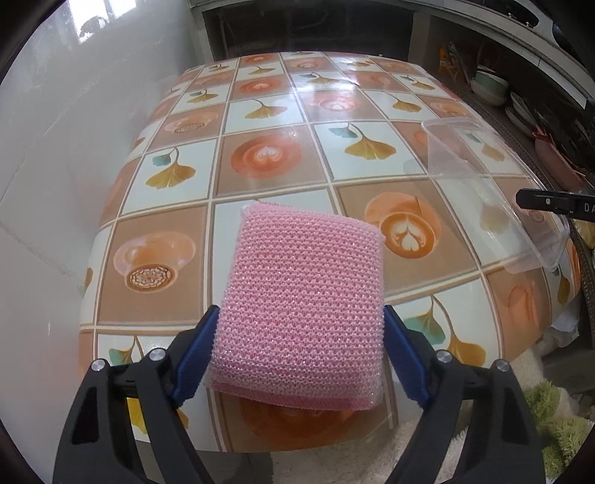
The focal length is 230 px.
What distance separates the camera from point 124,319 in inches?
4.75

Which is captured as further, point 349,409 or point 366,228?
point 366,228

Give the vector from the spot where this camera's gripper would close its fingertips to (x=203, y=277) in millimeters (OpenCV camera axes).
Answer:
(-60, -17, 7)

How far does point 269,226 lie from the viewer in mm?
114

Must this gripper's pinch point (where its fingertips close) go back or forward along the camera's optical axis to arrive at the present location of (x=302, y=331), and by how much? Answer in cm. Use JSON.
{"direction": "back", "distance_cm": 3.8}

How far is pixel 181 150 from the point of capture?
8.12 inches

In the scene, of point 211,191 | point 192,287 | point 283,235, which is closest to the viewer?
point 283,235

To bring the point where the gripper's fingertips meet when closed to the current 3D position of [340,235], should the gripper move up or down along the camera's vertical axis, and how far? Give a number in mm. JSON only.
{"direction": "up", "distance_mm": 42}

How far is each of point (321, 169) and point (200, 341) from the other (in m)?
0.157

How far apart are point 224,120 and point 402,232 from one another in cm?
23.4

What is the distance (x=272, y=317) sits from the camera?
0.313 feet

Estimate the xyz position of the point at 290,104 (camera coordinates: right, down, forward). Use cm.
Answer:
(-0.8, -18.4, 24.6)

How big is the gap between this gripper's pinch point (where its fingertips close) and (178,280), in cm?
8.0

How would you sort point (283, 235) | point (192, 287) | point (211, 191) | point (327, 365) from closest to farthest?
1. point (327, 365)
2. point (283, 235)
3. point (192, 287)
4. point (211, 191)

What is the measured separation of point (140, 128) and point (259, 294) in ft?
1.319

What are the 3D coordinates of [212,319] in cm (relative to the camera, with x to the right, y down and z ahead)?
(-3.8, 3.1, 9.5)

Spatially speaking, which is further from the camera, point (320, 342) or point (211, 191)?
point (211, 191)

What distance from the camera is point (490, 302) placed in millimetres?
118

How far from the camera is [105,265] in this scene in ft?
0.459

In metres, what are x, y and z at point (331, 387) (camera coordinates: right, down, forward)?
(0.015, 0.058, 0.084)

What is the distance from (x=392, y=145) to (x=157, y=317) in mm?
249

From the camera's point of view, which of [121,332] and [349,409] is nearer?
[349,409]

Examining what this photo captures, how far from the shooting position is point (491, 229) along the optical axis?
0.146 meters

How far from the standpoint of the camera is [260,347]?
3.52 inches

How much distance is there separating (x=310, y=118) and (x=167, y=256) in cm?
20.3

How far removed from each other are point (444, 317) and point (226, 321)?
0.129m

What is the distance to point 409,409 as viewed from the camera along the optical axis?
0.098 m
